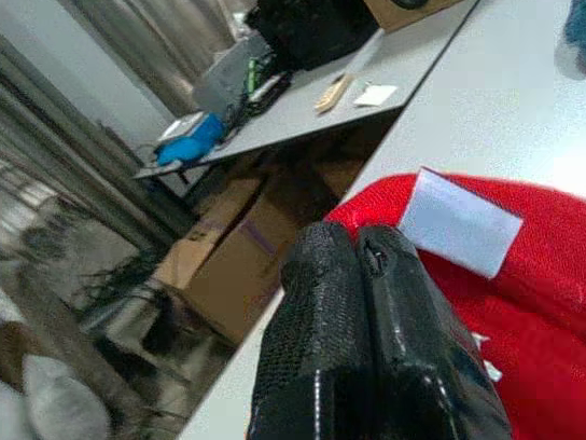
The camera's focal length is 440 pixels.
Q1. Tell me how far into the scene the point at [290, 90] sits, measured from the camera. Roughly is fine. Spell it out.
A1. One thousand one hundred seventy-four millimetres.

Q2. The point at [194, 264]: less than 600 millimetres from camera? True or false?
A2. False.

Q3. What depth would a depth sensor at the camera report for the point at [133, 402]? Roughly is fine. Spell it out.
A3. One thousand forty-six millimetres.

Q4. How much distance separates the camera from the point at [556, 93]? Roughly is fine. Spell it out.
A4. Four hundred forty-four millimetres.

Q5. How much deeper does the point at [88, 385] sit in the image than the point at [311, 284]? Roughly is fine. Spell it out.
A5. Nine hundred thirty-three millimetres.

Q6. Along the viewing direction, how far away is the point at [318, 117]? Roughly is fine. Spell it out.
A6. Eight hundred seventy-seven millimetres.

